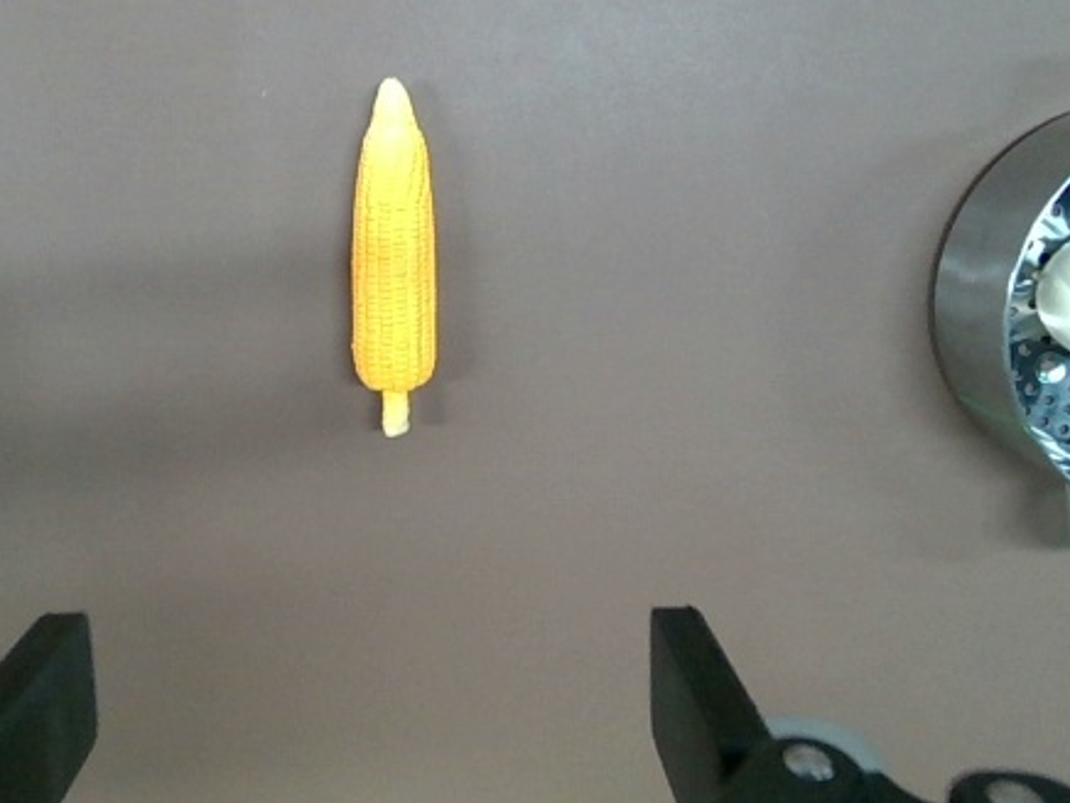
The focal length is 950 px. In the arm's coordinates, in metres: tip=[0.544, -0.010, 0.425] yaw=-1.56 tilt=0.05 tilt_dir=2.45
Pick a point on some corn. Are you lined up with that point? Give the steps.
Corn: pixel (396, 263)
Spot straight below the gripper: (433, 278)
Offset right in the picture: about -0.020 m
Offset up in the picture: about 0.009 m
Picture right, in the arm's axes = (cos(yaw), sin(yaw)) = (cos(-1.56), sin(-1.56)) = (0.011, -1.000)
Picture up, in the arm's axes = (-sin(yaw), cos(yaw)) = (1.000, 0.011)
Move = offset right * picture right + offset up * picture up = -0.020 * (0.011, -1.000) + 0.009 * (1.000, 0.011) = (0.009, 0.020) m
New position = tip + move = (0.544, -0.010) + (0.009, 0.020) = (0.553, 0.010) m
Distance to move = sqrt(0.009^2 + 0.020^2) = 0.022 m
Lined up (within 0.02 m)? 0.022 >= 0.02, so no
